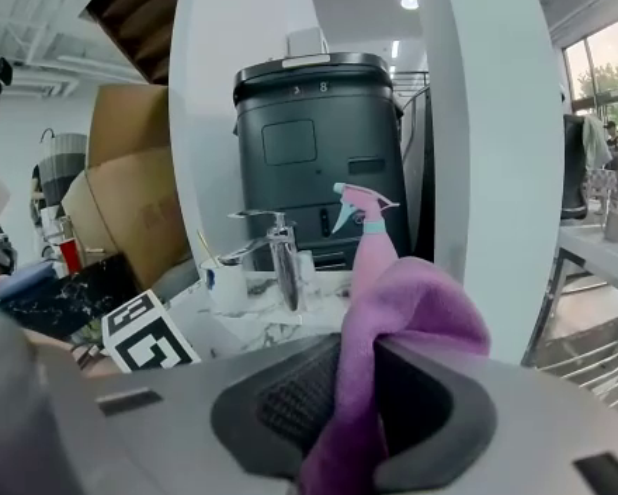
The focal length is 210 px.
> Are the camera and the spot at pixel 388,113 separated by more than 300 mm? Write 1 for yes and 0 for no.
1
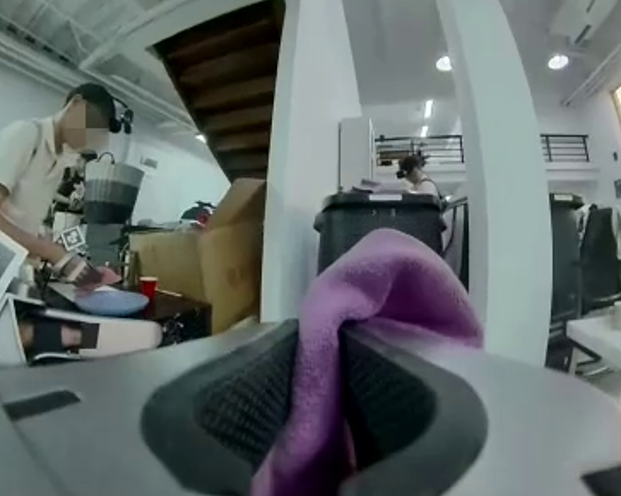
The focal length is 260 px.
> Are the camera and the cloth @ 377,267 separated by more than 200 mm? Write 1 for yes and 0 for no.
0
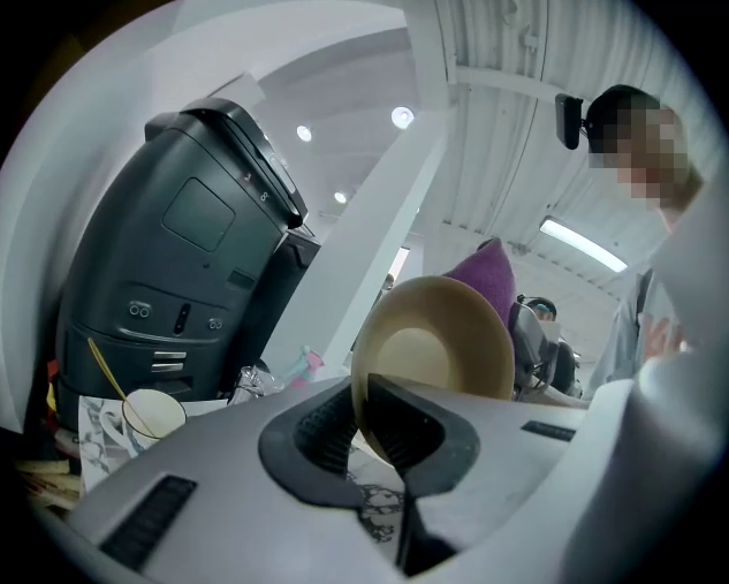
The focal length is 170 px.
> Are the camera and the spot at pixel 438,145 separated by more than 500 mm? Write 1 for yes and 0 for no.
1
